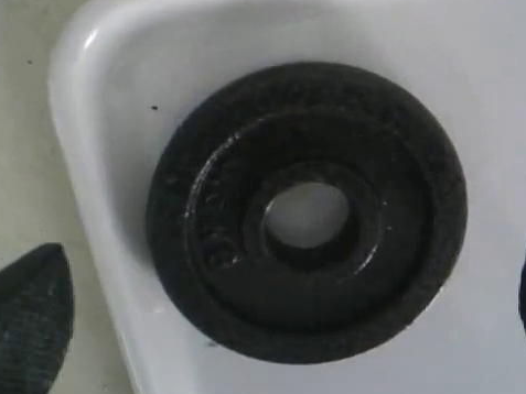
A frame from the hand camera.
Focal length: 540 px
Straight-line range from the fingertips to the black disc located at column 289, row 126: 4 cm.
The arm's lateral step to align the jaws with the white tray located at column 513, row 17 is 6 cm right.
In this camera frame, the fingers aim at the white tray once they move up.
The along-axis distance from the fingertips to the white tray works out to 6 cm.
